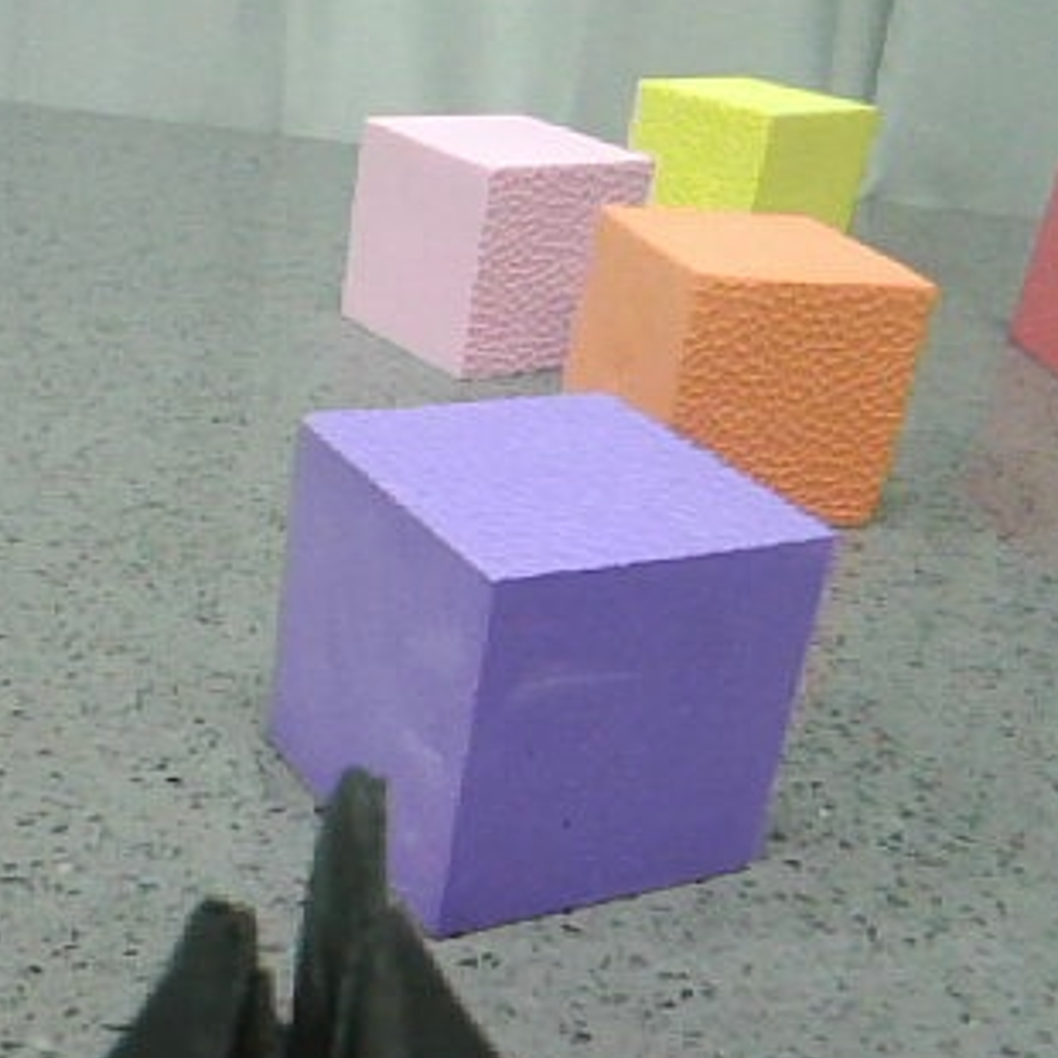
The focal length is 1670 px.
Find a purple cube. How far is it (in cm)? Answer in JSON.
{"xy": [544, 622], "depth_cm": 22.3}
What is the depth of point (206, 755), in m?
0.281
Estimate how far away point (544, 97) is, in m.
0.747
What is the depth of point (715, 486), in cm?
25.4
